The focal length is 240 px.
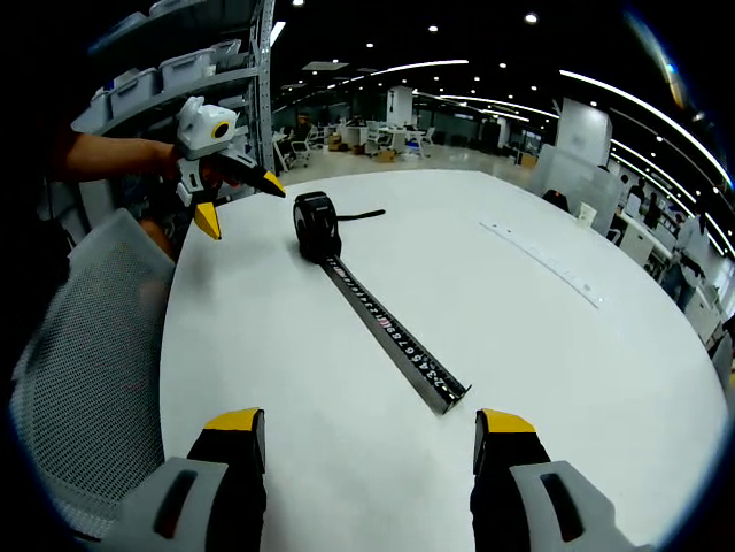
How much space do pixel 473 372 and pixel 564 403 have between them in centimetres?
11.0

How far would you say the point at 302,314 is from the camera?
24.9 cm

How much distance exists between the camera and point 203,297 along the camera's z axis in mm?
265

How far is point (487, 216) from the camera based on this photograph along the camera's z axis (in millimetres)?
489

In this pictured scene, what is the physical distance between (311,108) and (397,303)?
247.73 inches

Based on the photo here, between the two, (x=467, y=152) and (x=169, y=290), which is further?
(x=467, y=152)

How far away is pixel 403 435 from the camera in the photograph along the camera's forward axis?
0.159 m

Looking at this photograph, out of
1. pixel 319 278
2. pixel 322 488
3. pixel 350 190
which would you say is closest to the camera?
pixel 322 488

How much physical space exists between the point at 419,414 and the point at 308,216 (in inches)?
10.20

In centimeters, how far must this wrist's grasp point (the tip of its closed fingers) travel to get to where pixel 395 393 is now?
6.5

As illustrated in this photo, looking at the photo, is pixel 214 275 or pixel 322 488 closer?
pixel 322 488

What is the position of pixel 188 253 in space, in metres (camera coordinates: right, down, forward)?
(-0.337, -0.075, 0.352)

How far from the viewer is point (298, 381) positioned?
190 millimetres

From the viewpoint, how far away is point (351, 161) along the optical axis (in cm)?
412.1

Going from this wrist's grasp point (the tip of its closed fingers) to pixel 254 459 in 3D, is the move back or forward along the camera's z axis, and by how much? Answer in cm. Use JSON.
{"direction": "back", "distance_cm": 6.0}

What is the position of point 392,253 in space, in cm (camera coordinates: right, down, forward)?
(3.0, -5.8, 34.4)

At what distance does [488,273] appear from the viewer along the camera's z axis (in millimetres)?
320

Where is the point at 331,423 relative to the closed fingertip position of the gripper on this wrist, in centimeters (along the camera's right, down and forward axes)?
(-3.4, 3.6, 3.8)

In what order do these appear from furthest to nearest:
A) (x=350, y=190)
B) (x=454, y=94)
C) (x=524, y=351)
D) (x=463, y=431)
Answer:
(x=454, y=94) → (x=350, y=190) → (x=524, y=351) → (x=463, y=431)

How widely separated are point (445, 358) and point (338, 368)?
0.097 metres

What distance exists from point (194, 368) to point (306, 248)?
0.216 metres

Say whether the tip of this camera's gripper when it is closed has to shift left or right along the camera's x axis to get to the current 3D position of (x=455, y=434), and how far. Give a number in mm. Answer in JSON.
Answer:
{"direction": "right", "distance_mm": 61}

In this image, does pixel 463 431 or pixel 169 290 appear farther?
pixel 169 290

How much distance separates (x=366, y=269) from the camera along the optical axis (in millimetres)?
313

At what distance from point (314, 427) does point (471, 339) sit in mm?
169

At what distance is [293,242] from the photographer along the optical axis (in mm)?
367

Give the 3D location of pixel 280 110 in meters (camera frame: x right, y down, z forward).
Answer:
(-2.134, -4.307, 4.229)
